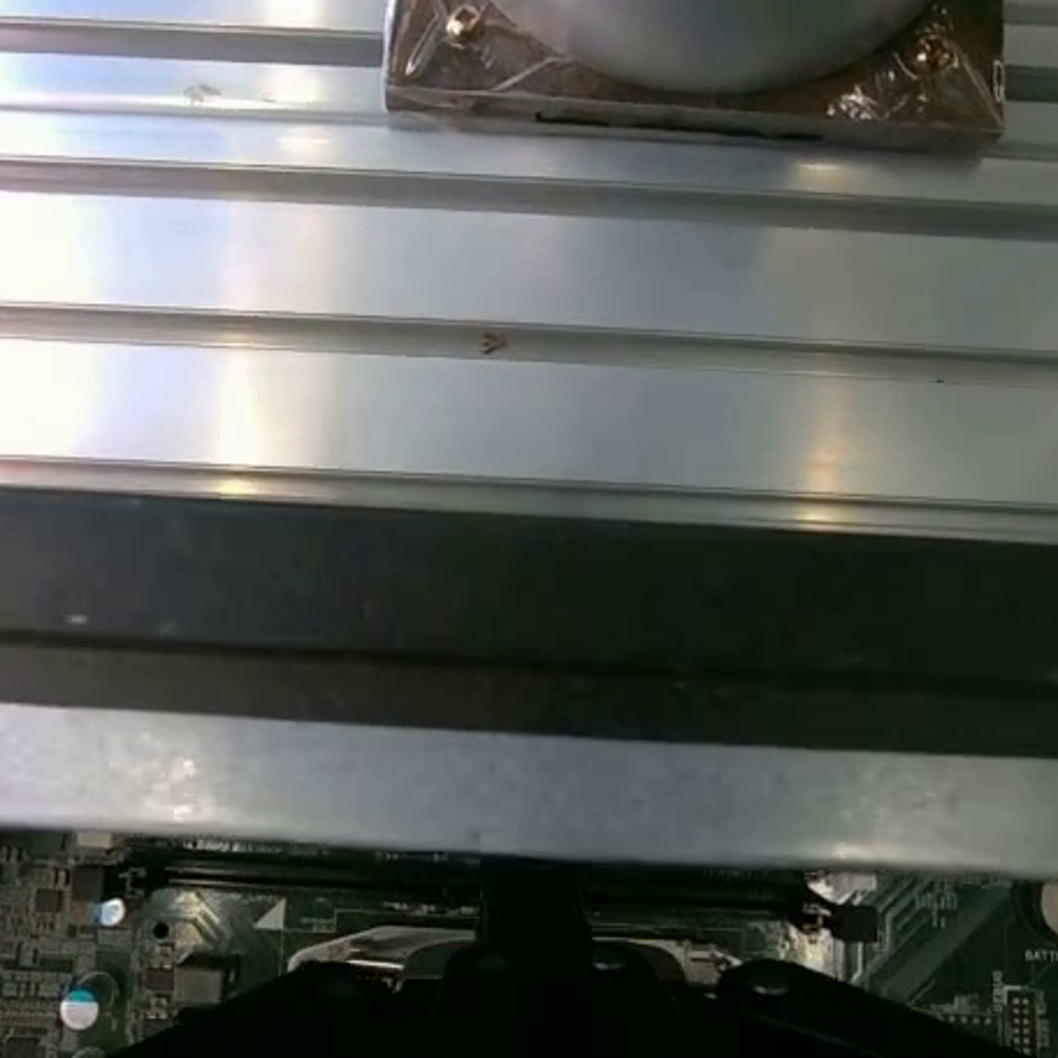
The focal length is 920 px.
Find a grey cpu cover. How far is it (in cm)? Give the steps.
Pixel: (868, 61)
Endpoints: (388, 64), (1001, 64)
Span in pixels = 1001 − 388 = 613 px
Actual span ≈ 15.7 cm
Depth = focal length × actual span ÷ span in pixels = 920 × 15.7 ÷ 613 = 23.6 cm
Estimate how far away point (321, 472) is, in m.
0.230
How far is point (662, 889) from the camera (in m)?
0.190
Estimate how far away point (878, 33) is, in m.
0.228
